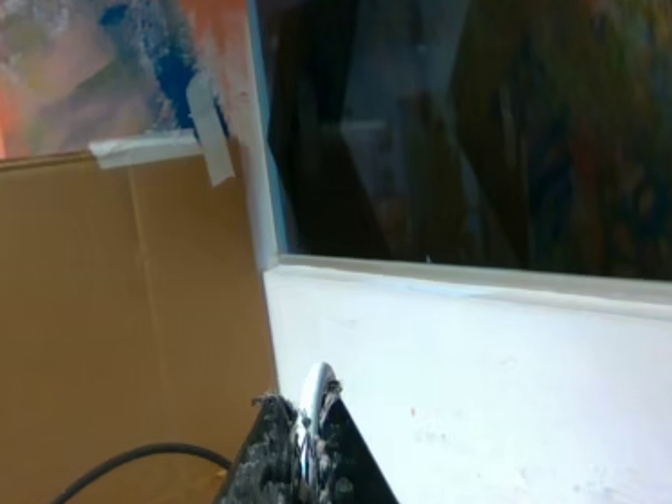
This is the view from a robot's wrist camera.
Input: is pixel (537, 434) behind pixel (67, 326) depth-wise
Answer yes or no.
Output: No
Input: depth check: pixel (239, 114) beyond pixel (0, 194)? Answer yes or no.
Output: Yes
Input: Of the two, pixel (60, 367) and pixel (196, 37), which one is farther back?
Output: Pixel (196, 37)
Input: distance from pixel (0, 194) to pixel (67, 326)?
Output: Around 22.4 cm
Input: Please report the distance between the lens and pixel (206, 430).
Output: Around 104.7 cm
Input: need distance pixel (239, 114) to pixel (537, 434)
Output: Around 72.9 cm
